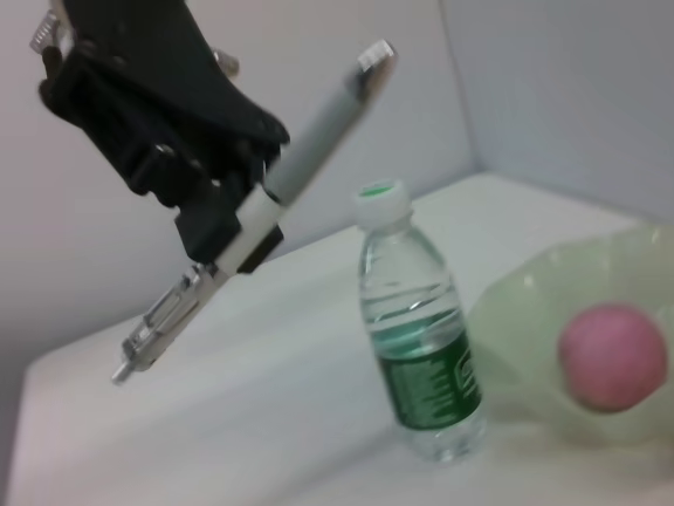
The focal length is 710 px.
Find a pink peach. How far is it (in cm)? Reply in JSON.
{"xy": [611, 359], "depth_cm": 42.2}
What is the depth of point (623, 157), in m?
0.67
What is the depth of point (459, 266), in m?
0.71
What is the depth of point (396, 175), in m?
0.92
